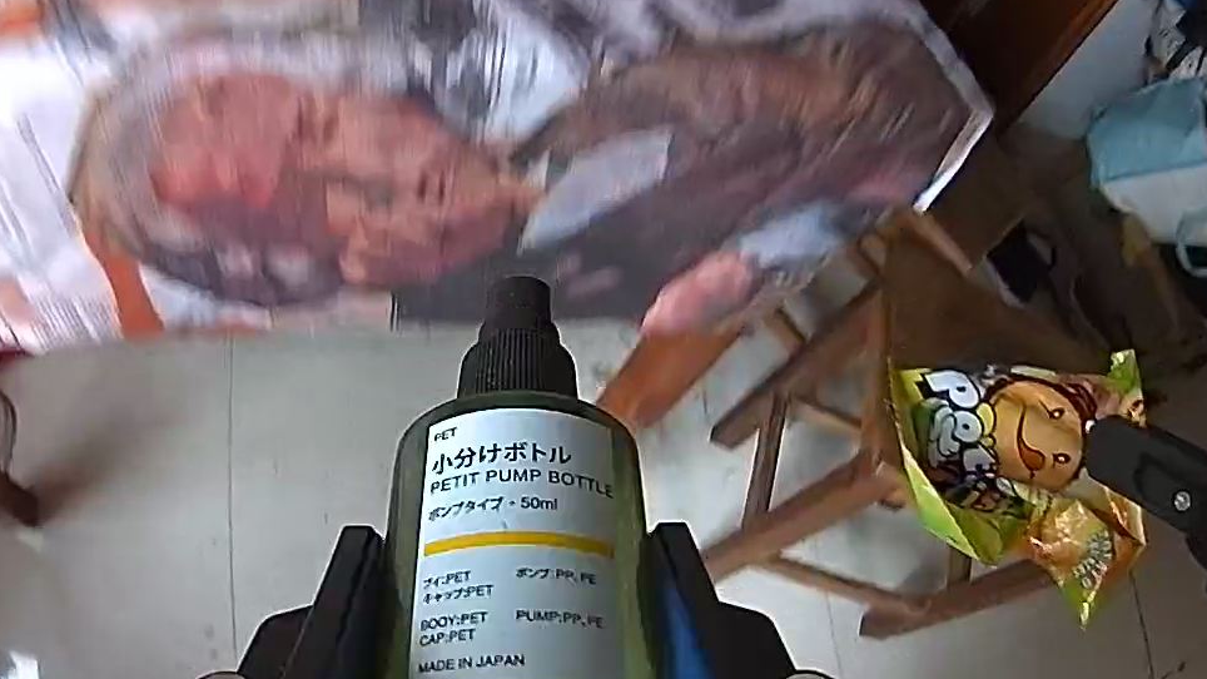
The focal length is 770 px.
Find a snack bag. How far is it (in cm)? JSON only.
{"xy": [992, 442], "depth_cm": 16.9}
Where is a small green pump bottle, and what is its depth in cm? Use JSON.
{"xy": [518, 663], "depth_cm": 8.7}
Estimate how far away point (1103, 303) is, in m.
1.280
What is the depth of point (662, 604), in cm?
9.9
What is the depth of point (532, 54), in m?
0.262
